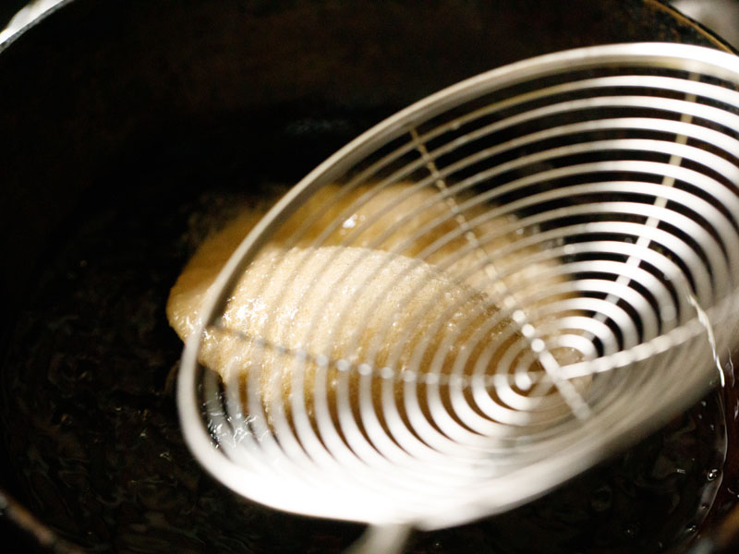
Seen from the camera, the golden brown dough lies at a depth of 12 in.
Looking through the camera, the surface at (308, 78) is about 15 in away.
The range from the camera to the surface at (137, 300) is 13 in.
